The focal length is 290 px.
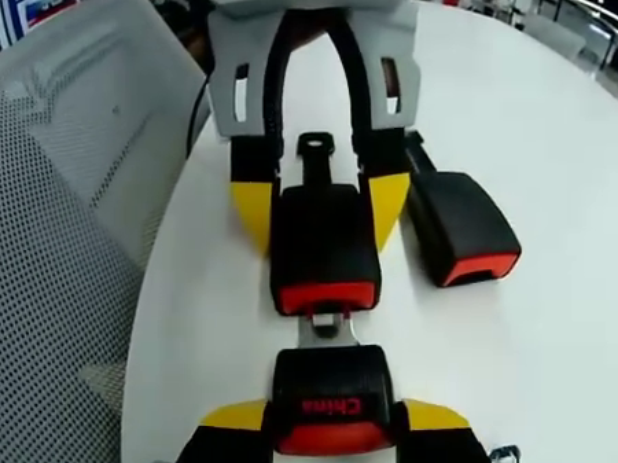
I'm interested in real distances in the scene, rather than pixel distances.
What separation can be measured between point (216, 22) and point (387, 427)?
19.1 centimetres

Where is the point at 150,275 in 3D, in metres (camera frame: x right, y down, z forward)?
(-0.105, 0.026, 0.170)

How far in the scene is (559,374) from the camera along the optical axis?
112 millimetres

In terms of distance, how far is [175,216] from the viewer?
7.88 inches

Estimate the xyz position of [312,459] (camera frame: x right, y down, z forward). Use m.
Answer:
(0.000, 0.105, 0.105)

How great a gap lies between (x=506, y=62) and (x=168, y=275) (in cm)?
71.3

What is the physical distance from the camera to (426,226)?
0.157 meters

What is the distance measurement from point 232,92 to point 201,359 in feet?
0.446

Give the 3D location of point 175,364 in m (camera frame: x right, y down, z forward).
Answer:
(-0.075, 0.071, 0.135)

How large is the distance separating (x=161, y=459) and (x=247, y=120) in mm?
179

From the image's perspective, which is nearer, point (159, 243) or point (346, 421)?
point (346, 421)

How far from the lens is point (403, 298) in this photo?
153mm

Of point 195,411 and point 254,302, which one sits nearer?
point 195,411

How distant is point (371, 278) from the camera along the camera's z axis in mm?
130

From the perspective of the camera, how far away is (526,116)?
293 mm

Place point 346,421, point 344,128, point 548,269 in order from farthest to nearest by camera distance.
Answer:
1. point 344,128
2. point 548,269
3. point 346,421

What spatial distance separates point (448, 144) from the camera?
0.784 feet

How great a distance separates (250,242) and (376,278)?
86 mm

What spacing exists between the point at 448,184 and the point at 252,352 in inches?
5.96

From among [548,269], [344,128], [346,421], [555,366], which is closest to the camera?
[346,421]

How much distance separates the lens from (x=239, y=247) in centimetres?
17.9

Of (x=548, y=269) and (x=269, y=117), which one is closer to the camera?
(x=269, y=117)

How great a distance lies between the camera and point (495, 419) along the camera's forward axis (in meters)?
0.105
